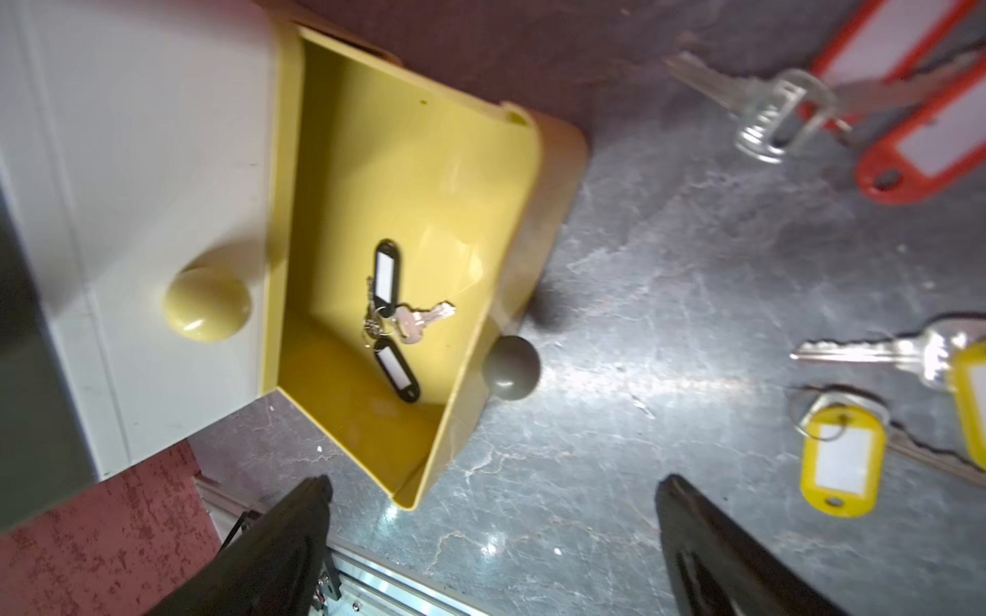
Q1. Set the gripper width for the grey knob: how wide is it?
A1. 0.027 m

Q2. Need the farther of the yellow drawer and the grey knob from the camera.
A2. The yellow drawer

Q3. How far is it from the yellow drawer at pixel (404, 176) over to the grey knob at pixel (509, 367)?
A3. 0.120 m

